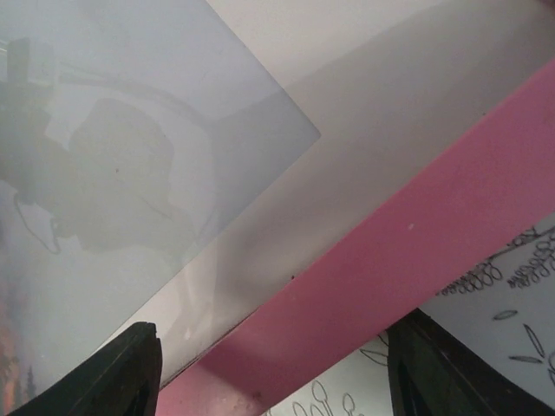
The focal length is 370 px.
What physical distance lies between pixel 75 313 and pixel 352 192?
0.12 m

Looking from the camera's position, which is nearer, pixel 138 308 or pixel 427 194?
pixel 427 194

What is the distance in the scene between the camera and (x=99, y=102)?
0.14 metres

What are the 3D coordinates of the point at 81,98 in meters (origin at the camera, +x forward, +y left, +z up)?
(0.139, 0.076, 0.043)

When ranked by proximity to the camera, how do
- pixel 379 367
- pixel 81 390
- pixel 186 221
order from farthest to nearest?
pixel 186 221, pixel 379 367, pixel 81 390

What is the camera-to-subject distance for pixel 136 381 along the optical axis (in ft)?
0.20

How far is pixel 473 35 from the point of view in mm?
91

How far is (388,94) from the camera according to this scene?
0.317 ft

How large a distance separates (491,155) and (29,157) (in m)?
0.17

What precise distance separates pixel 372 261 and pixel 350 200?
0.086 feet

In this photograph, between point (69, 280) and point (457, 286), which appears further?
point (69, 280)

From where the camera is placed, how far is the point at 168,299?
0.12 meters

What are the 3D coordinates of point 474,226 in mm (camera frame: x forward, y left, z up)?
(71, -36, -3)

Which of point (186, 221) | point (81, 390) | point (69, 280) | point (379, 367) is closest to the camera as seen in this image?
point (81, 390)

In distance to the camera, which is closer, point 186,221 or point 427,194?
point 427,194

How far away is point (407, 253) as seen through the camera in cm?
7.5

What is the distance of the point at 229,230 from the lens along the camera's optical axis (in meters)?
0.12

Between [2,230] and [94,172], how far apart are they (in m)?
0.07

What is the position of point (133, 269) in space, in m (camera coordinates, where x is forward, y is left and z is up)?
(0.131, 0.052, -0.022)

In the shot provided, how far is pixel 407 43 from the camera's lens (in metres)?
0.10

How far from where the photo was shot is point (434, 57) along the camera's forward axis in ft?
0.31

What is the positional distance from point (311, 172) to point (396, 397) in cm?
5.9

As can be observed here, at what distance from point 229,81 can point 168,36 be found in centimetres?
3.0
